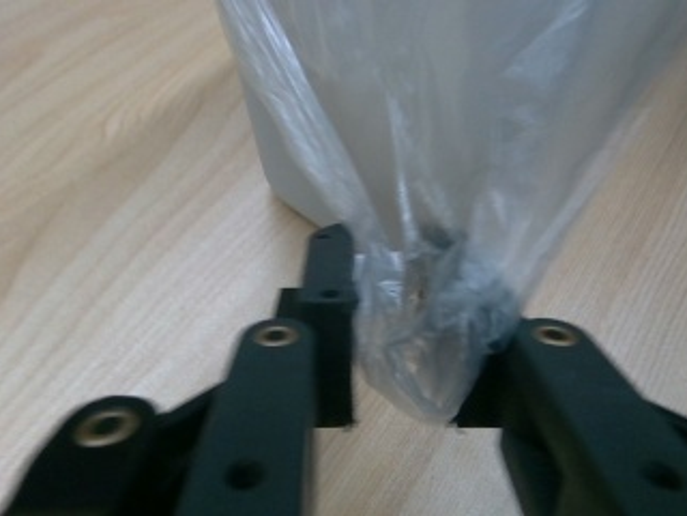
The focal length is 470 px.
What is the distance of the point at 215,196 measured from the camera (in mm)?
199

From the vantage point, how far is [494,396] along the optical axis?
8.4 cm

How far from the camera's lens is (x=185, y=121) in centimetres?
22.3

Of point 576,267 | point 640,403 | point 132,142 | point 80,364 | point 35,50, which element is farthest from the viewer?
point 35,50

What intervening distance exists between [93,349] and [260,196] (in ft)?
0.282

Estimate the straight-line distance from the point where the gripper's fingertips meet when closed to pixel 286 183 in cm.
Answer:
8.3

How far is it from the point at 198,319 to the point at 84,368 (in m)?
0.041

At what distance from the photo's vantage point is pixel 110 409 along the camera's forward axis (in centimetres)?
6.4

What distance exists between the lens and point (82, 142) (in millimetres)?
215

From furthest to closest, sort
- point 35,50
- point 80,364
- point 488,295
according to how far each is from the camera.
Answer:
point 35,50 → point 80,364 → point 488,295

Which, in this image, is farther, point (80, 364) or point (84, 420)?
point (80, 364)

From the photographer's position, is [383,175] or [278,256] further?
[278,256]

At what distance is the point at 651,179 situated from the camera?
207 mm

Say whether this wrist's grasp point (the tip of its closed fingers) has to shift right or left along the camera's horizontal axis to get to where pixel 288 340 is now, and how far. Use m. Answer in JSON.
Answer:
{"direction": "left", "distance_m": 0.020}

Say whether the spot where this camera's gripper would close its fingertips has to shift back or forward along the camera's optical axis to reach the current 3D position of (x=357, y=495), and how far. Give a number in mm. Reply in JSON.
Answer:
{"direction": "forward", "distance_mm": 27}

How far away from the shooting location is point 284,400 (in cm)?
6.2

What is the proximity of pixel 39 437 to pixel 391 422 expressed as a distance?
112 millimetres

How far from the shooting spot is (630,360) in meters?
0.163

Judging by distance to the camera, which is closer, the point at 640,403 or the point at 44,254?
the point at 640,403

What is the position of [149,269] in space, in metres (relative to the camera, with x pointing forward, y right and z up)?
(0.181, -0.075, -0.004)

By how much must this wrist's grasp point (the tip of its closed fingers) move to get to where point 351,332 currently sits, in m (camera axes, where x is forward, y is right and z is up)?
(-0.032, -0.010, -0.005)

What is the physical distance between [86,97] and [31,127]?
0.029 metres

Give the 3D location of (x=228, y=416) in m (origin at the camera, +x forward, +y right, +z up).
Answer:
(0.059, -0.015, -0.020)

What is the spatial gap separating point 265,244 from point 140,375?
65 mm

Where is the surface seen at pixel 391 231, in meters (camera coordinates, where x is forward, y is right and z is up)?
(0.104, 0.011, 0.006)

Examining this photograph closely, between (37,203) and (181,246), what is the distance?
0.222ft

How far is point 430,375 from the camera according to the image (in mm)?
86
